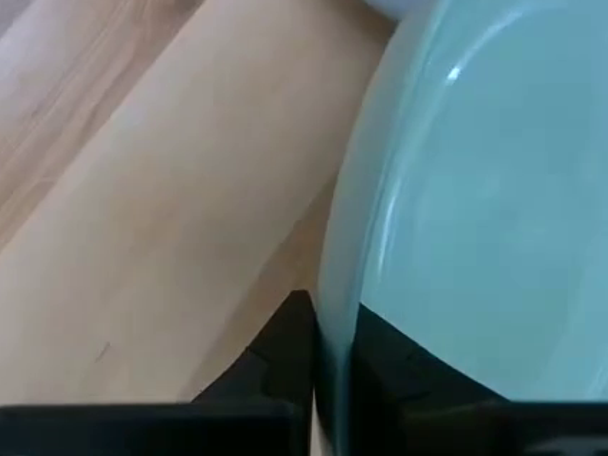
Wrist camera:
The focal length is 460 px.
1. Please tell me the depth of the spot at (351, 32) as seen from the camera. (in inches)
approximately 8.1 inches
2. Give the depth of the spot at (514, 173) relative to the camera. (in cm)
approximately 14.5 centimeters
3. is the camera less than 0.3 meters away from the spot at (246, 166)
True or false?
true
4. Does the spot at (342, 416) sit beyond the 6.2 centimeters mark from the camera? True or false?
true
